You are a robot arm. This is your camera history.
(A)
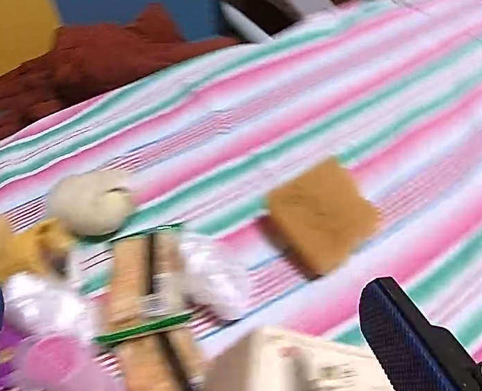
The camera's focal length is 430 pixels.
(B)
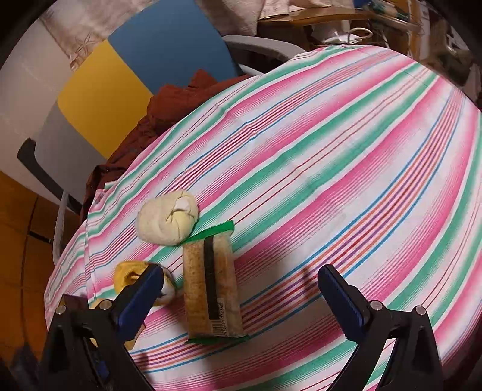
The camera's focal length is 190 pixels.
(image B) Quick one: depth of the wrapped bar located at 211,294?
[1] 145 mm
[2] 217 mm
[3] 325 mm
[1]
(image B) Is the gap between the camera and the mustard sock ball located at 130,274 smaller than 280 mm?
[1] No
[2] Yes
[2]
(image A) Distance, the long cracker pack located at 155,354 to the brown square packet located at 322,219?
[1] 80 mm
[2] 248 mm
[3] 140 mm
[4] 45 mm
[3]
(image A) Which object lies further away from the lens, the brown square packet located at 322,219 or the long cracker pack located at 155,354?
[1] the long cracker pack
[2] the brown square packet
[2]
